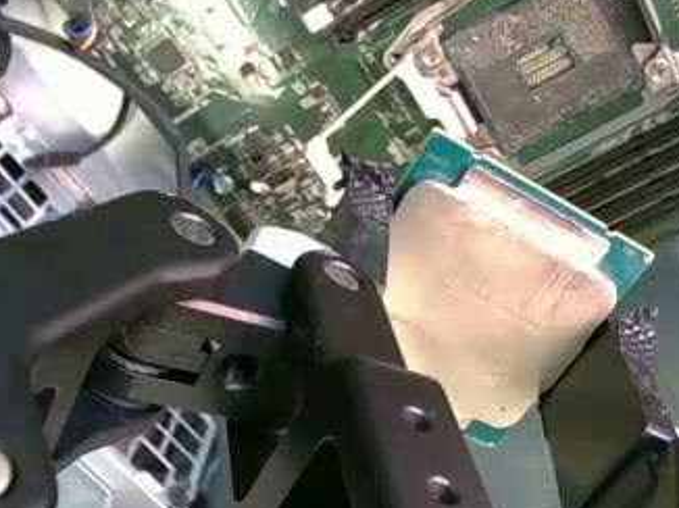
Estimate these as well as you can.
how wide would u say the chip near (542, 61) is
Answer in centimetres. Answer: 5.8 centimeters, roughly.
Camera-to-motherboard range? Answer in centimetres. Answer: The depth is 29.8 centimeters.
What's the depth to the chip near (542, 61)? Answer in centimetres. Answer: That's 30.3 centimeters.
